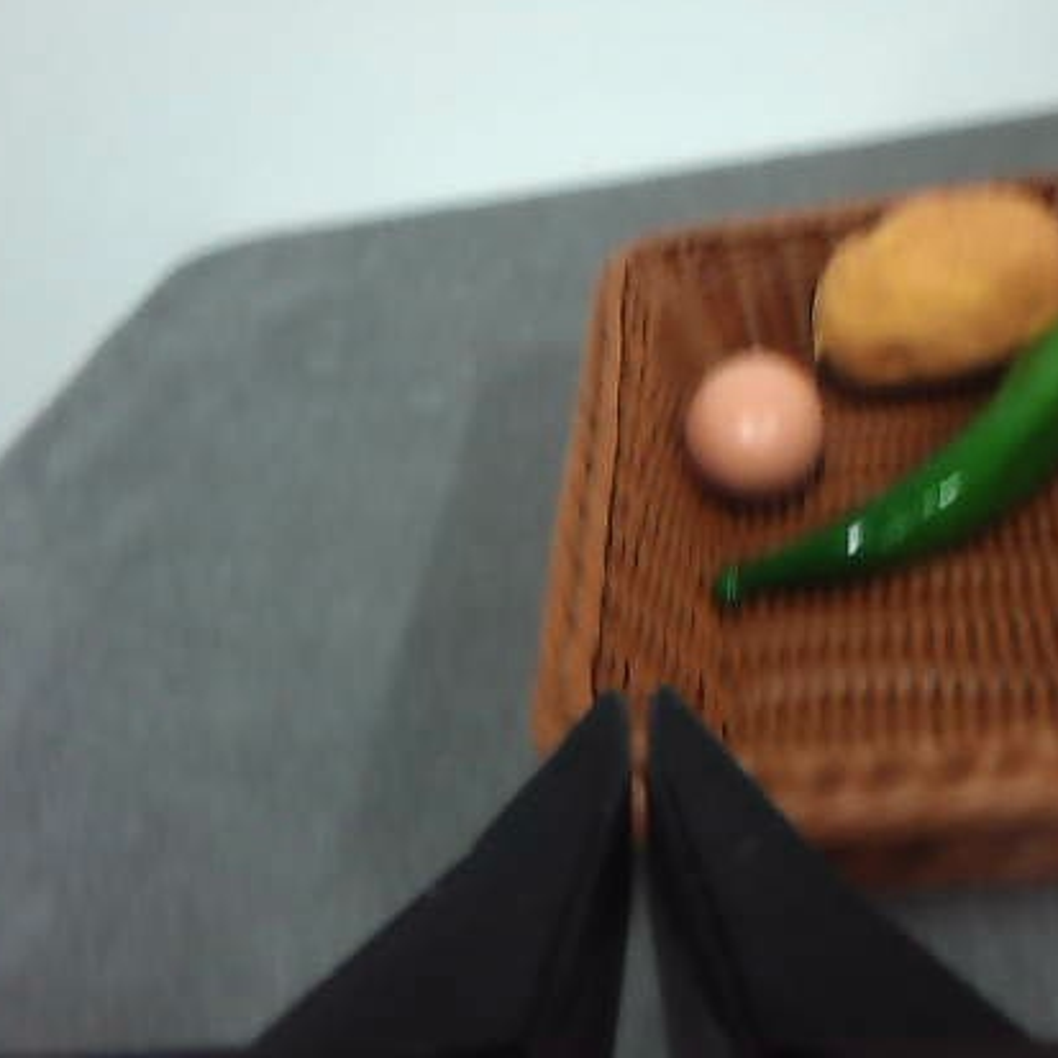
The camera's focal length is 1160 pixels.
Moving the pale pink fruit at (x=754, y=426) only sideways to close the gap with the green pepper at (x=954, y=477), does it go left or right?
right
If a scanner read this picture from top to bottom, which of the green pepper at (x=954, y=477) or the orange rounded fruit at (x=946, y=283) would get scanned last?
the green pepper
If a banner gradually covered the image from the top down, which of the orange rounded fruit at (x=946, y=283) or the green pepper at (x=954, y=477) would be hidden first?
the orange rounded fruit
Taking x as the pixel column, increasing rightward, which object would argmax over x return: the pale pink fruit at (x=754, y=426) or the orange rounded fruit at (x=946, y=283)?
the orange rounded fruit
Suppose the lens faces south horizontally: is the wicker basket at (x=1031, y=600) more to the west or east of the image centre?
west
